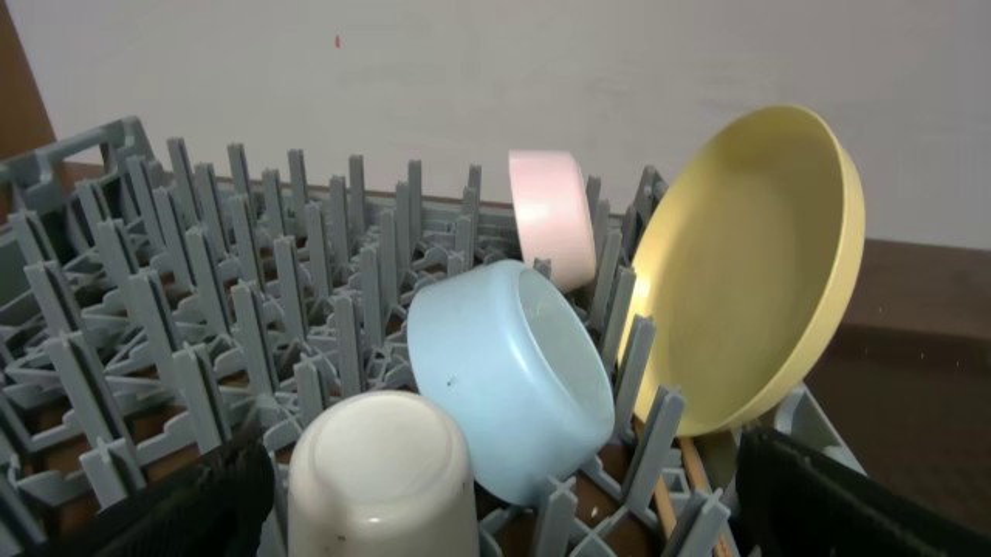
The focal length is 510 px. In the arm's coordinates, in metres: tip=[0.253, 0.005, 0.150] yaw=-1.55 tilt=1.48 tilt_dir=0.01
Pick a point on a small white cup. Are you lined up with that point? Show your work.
Small white cup: pixel (380, 469)
Going straight down, the gripper lands: below the image
Gap right in the image ≈ -0.029 m
Gap up in the image ≈ 0.039 m
Image right, in the arm's axes = (cos(yaw), sin(yaw)) = (cos(-1.55), sin(-1.55)) = (0.021, -1.000)
Image up, in the arm's axes = (-sin(yaw), cos(yaw)) = (1.000, 0.021)
Move = gap right × image right + gap up × image up = -0.029 × (0.021, -1.000) + 0.039 × (1.000, 0.021) = (0.038, 0.030) m
New position = tip + move = (0.253, 0.005) + (0.038, 0.030) = (0.291, 0.035) m
Length of the move = √(0.038² + 0.030²) = 0.048 m
Lined up (within 0.02 m)? 0.048 ≥ 0.02, so no
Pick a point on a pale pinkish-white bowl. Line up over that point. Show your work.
Pale pinkish-white bowl: pixel (545, 172)
Going straight down, the gripper lands: below the image
Gap right in the image ≈ 0.037 m
Gap up in the image ≈ 0.271 m
Image right, in the arm's axes = (cos(yaw), sin(yaw)) = (cos(-1.55), sin(-1.55)) = (0.021, -1.000)
Image up, in the arm's axes = (-sin(yaw), cos(yaw)) = (1.000, 0.021)
Move = gap right × image right + gap up × image up = 0.037 × (0.021, -1.000) + 0.271 × (1.000, 0.021) = (0.272, -0.031) m
New position = tip + move = (0.253, 0.005) + (0.272, -0.031) = (0.525, -0.026) m
Length of the move = √(0.272² + (-0.031)²) = 0.274 m
Lined up before moving (within 0.02 m)? 0.274 ≥ 0.02, so no
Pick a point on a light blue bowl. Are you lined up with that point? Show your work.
Light blue bowl: pixel (507, 364)
Going straight down, the gripper lands: below the image
Gap right in the image ≈ 0.010 m
Gap up in the image ≈ 0.088 m
Image right, in the arm's axes = (cos(yaw), sin(yaw)) = (cos(-1.55), sin(-1.55)) = (0.021, -1.000)
Image up, in the arm's axes = (-sin(yaw), cos(yaw)) = (1.000, 0.021)
Move = gap right × image right + gap up × image up = 0.010 × (0.021, -1.000) + 0.088 × (1.000, 0.021) = (0.088, -0.008) m
New position = tip + move = (0.253, 0.005) + (0.088, -0.008) = (0.341, -0.003) m
Length of the move = √(0.088² + (-0.008)²) = 0.088 m
Lined up (within 0.02 m)? 0.088 ≥ 0.02, so no
